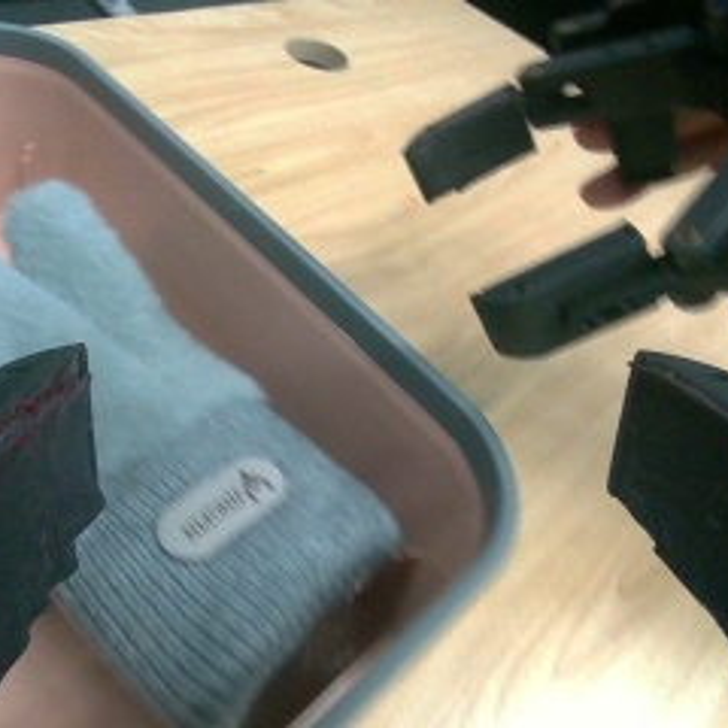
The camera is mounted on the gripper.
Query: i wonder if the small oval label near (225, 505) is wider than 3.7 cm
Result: No.
